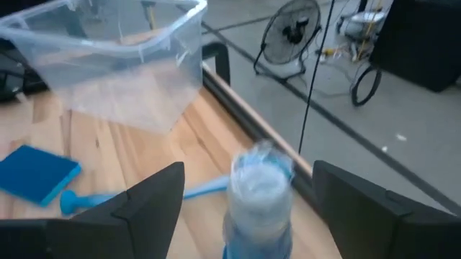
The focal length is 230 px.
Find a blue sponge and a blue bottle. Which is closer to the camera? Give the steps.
Blue sponge: at (36, 173), depth ~ 30.0 cm
Blue bottle: at (260, 198), depth ~ 9.8 cm
Comparison: 9.8 < 30.0
Closer: blue bottle
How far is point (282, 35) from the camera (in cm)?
180.3
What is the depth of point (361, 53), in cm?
215.3
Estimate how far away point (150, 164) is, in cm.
32.0
